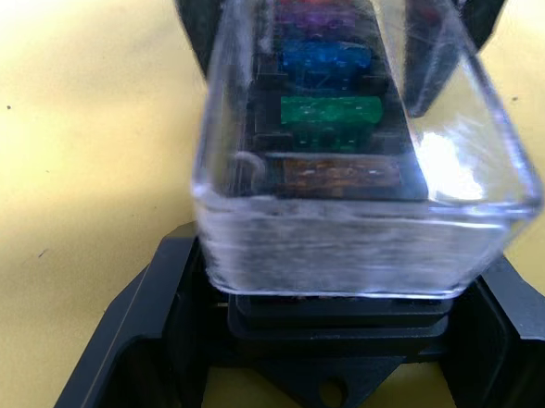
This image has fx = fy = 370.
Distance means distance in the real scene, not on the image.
For the log: distance between the spot at (336, 75) and the spot at (325, 121)? Answer: about 1.7 centimeters
Is the gap between the camera and the spot at (336, 75) smaller than 20 centimeters? Answer: yep
Please determine whether the spot at (47, 160) is closer to the camera than the spot at (415, 345). Answer: nope
Estimate depth: the spot at (105, 214). Answer: about 10.2 centimeters
In this image, is the spot at (401, 385) over 5 centimeters away from the camera? Answer: yep
